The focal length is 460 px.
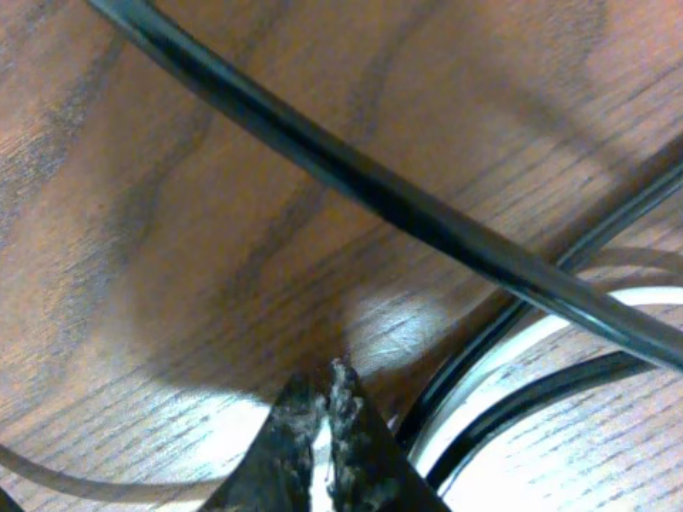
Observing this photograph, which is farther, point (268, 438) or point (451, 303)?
point (451, 303)

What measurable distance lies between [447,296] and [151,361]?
0.202 ft

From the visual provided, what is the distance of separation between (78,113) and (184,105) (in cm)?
1.9

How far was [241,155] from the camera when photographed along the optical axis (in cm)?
8.3

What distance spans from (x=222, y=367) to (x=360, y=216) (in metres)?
0.042

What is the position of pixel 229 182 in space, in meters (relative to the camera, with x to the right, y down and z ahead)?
(-0.021, -0.014, 0.084)

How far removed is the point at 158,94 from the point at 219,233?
0.027 meters

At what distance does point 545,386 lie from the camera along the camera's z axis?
0.097m

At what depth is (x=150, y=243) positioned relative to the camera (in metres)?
0.087

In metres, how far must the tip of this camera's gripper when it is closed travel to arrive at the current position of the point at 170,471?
0.035

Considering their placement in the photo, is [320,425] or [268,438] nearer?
[268,438]

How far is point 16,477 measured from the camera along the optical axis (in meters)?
0.100

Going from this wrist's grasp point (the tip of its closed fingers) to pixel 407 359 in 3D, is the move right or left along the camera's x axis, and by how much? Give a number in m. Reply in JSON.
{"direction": "right", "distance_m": 0.020}

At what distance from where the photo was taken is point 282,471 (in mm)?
60

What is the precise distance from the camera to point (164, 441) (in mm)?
98

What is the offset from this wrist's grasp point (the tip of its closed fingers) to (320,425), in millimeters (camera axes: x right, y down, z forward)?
(2, 1, 1)

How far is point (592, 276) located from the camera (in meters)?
0.091

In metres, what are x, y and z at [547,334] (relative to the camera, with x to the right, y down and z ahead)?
(0.041, 0.016, 0.094)

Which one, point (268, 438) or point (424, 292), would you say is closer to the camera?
point (268, 438)

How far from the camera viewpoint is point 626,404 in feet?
0.324

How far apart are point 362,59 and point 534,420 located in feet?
0.262

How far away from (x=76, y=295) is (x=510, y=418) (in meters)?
0.093

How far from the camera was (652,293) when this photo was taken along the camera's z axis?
0.301 feet

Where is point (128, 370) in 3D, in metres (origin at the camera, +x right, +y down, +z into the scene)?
(-0.044, 0.024, 0.094)
